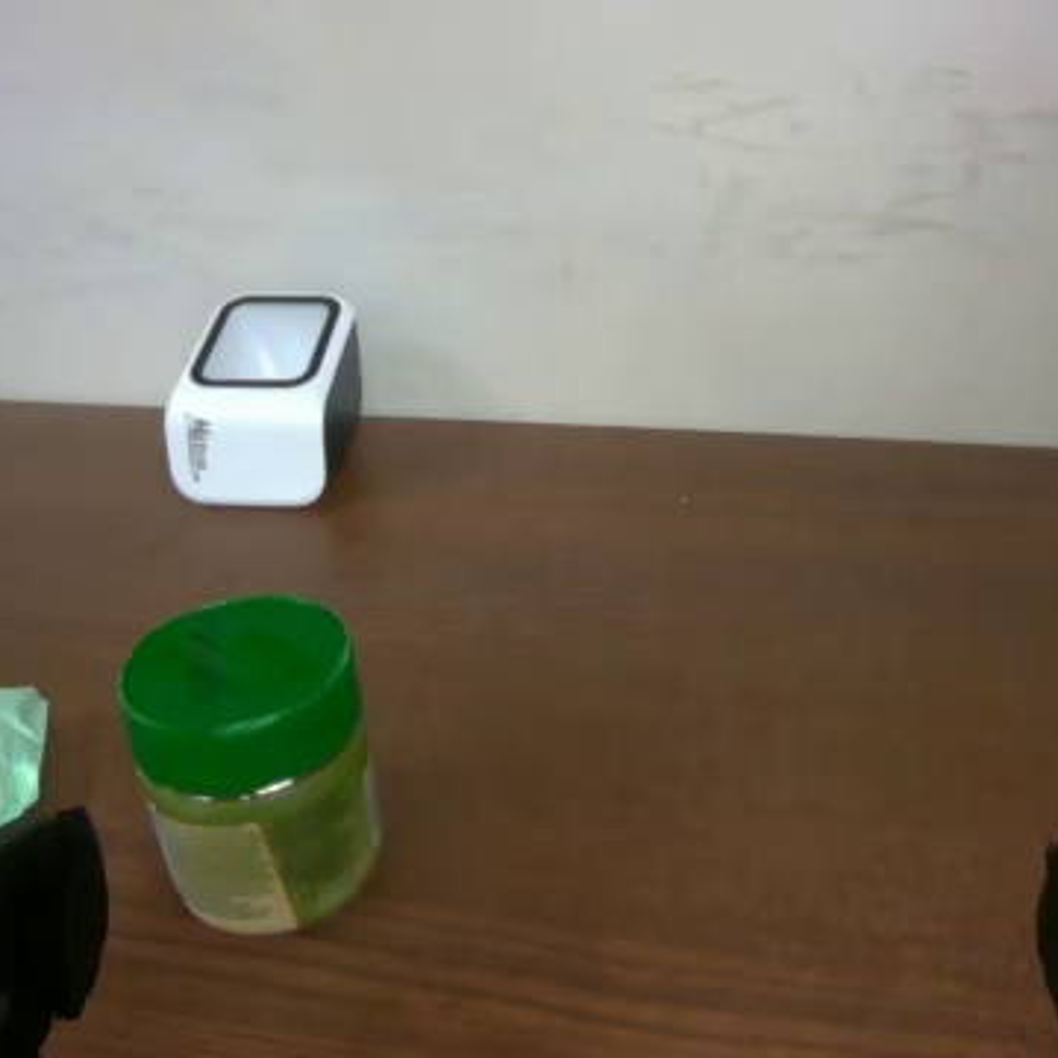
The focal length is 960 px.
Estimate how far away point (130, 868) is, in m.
0.315
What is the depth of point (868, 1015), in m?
0.266
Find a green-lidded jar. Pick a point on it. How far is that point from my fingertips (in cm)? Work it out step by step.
Where the fingertips would meet: pixel (544, 875), depth ≈ 9.5 cm
Green-lidded jar: pixel (239, 689), depth ≈ 26.0 cm
Ahead = object depth − fingertip depth = 26.0 − 9.5 = 16.5 cm
Right of the fingertips ≈ -8.4 cm
Down from the fingertips ≈ 1.0 cm
Distance = √(ahead² + right² + down²) = √(16.5² + (-8.4)² + 1.0²) = 18.5 cm
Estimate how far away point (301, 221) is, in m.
0.606
